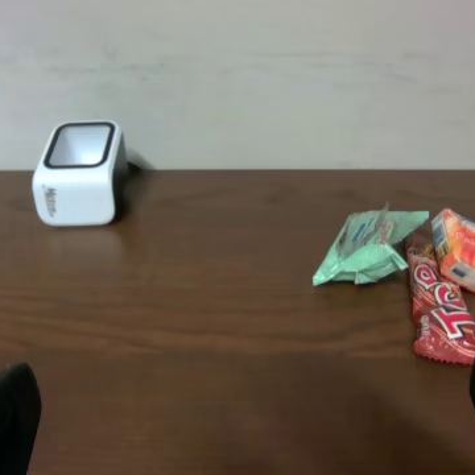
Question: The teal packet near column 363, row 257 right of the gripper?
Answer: yes

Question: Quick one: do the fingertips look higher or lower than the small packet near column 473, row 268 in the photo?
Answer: lower

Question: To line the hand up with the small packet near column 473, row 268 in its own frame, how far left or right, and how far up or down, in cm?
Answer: right 18.8, down 10.0

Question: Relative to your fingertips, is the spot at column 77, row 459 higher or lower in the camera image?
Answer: lower

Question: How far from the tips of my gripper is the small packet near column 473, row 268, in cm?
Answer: 32.1

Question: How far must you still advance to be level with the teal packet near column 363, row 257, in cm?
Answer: 25.6

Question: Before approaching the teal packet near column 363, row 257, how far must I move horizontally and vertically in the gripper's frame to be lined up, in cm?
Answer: right 10.1, down 9.9

